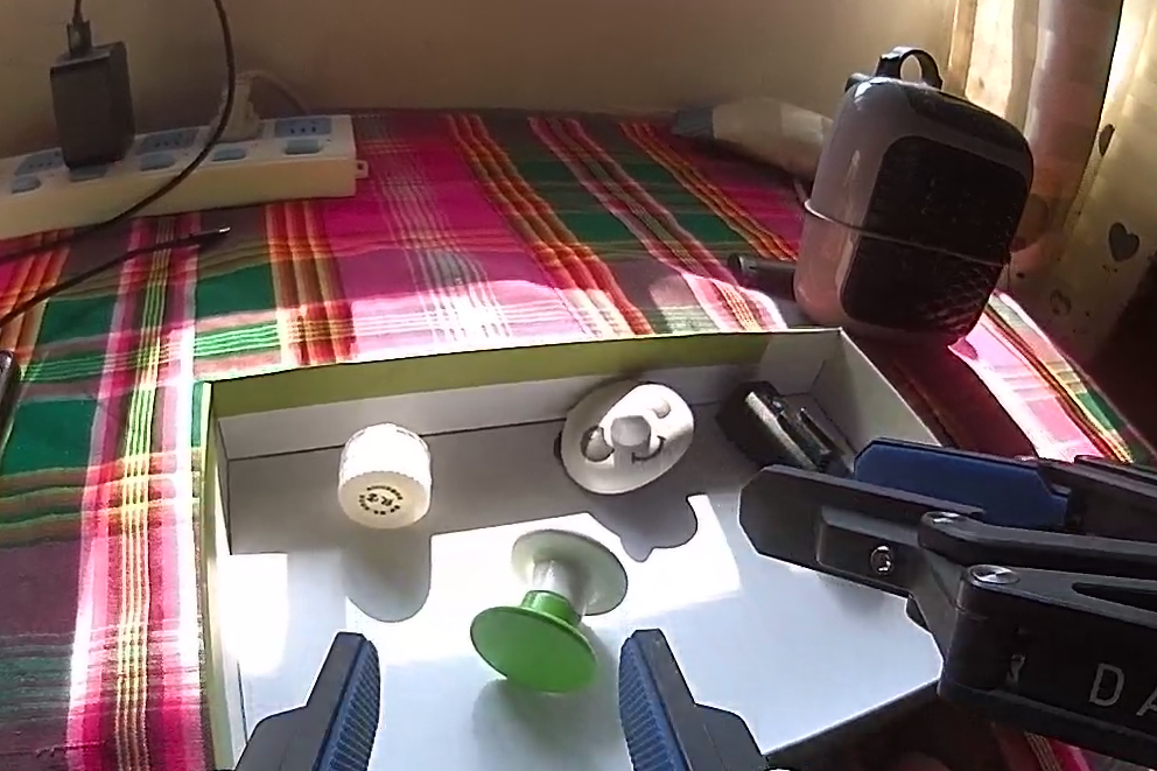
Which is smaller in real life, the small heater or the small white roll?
The small white roll
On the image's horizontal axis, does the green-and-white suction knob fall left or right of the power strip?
Right
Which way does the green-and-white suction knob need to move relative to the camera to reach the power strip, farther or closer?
Farther
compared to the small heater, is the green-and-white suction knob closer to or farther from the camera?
Closer
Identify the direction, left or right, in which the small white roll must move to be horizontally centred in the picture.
Right
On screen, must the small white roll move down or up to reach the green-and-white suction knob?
Down
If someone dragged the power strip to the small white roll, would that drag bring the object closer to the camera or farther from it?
Closer
